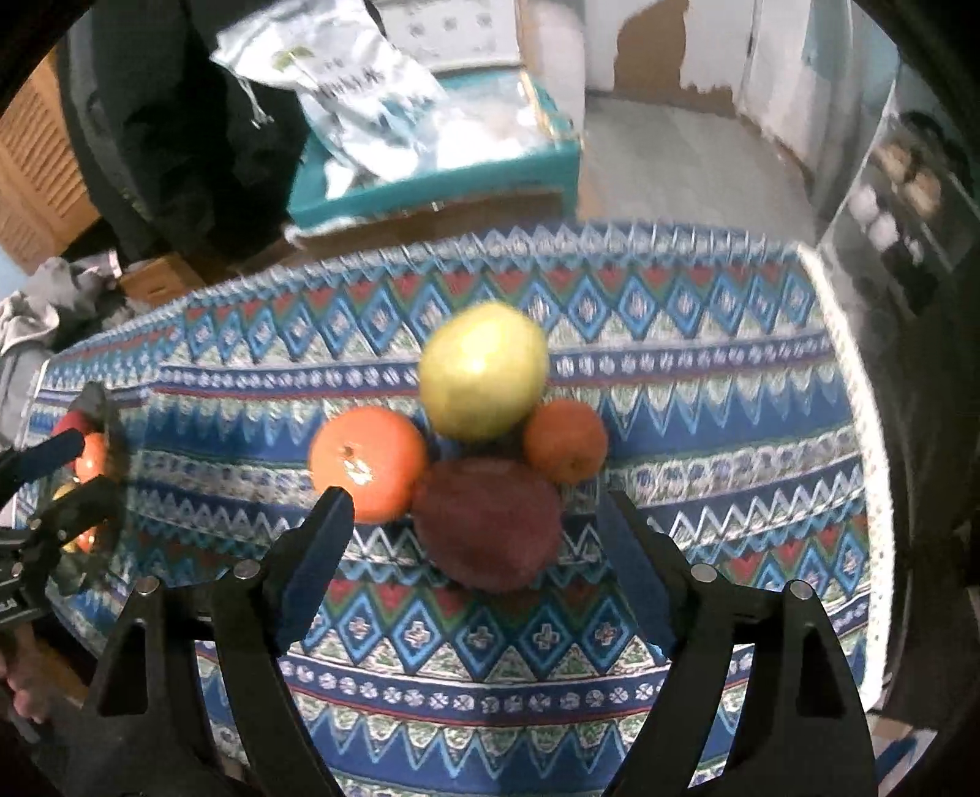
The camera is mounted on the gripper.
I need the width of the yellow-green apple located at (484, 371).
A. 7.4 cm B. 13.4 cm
A
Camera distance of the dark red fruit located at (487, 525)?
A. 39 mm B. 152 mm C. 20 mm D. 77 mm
B
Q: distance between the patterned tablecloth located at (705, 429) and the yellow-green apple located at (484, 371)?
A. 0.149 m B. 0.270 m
A
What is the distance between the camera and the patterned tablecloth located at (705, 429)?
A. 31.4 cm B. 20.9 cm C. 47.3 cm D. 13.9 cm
B
